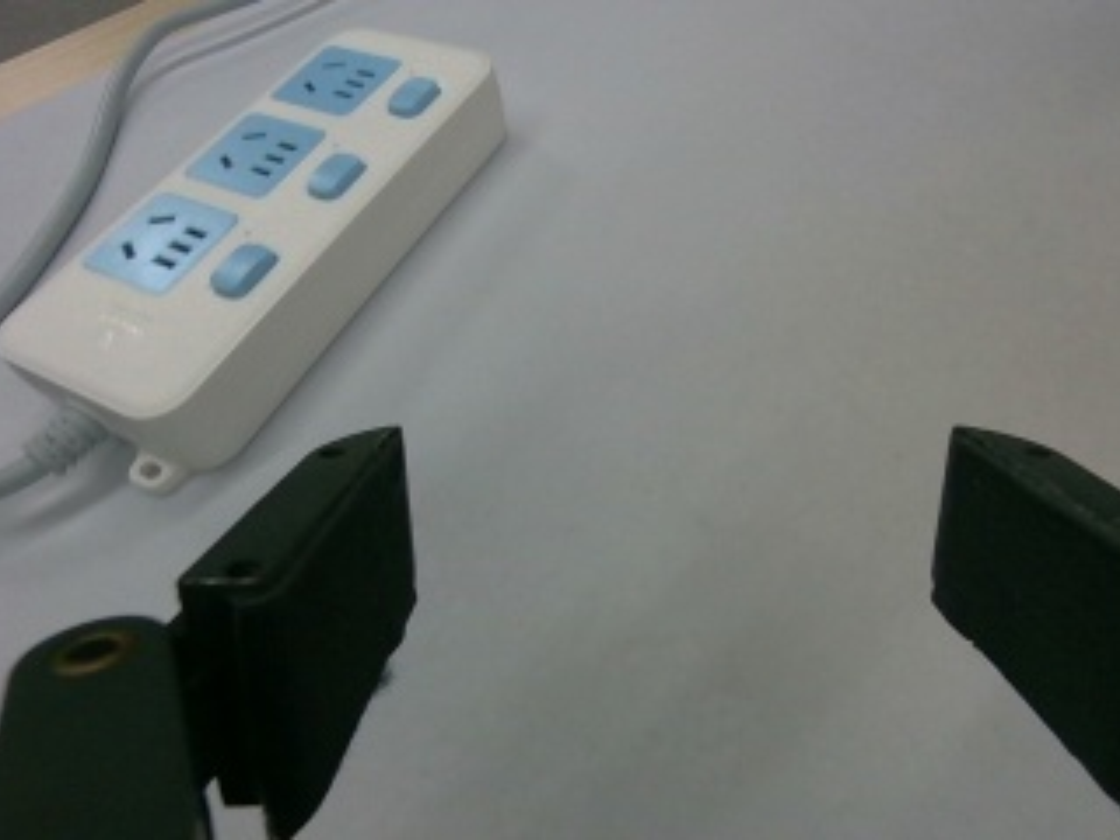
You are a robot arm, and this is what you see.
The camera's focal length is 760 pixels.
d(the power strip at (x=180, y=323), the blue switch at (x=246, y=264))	1 in
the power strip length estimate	6 in
